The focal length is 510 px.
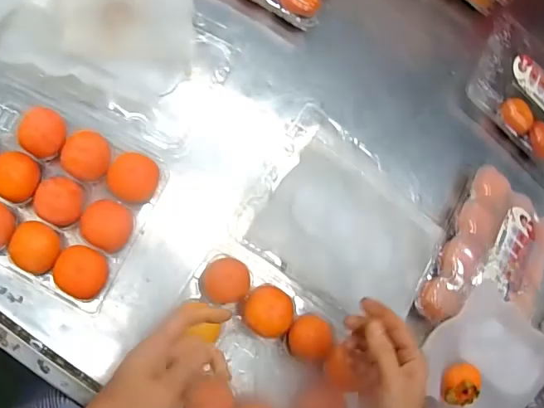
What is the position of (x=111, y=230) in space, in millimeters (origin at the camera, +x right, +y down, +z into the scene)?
(-152, 24, 471)

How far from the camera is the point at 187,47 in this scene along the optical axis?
562 mm

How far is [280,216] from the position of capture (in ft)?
1.804

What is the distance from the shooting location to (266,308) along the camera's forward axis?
0.495 metres

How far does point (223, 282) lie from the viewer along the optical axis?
0.501 m

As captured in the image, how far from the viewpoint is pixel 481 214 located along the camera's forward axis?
0.583m

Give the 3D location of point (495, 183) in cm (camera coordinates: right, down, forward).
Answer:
(28.0, -3.1, 59.4)

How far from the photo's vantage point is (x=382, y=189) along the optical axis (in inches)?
22.05

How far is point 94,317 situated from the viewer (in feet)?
1.553

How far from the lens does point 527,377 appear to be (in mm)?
553

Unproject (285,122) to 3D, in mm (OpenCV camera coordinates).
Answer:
(17, -94, 588)

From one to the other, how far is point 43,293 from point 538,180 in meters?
0.675

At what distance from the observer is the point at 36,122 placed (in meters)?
0.471
